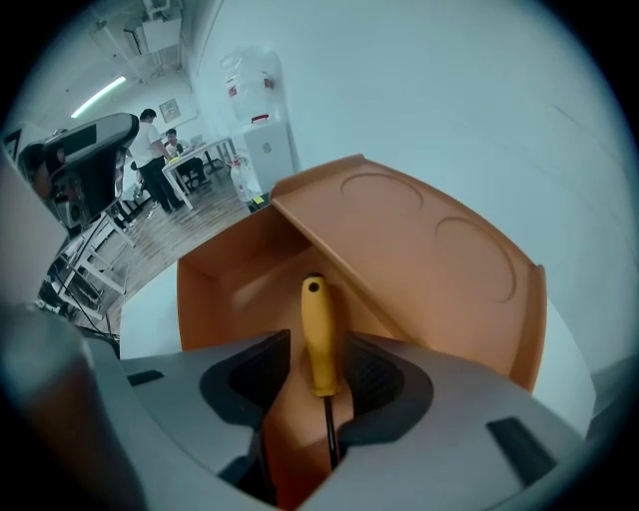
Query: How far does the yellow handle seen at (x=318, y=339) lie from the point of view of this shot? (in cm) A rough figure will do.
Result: 10
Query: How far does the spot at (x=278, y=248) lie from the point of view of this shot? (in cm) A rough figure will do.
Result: 19
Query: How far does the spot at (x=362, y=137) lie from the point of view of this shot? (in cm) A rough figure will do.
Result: 50
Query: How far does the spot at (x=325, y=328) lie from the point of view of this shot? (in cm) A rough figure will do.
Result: 10
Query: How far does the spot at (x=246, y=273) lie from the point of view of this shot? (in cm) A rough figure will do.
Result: 17
